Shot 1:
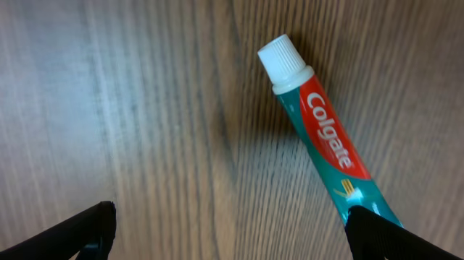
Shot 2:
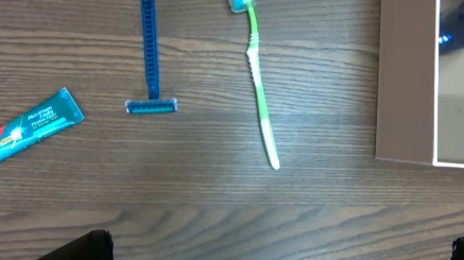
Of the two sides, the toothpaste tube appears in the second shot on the left.
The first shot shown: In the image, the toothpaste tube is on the right.
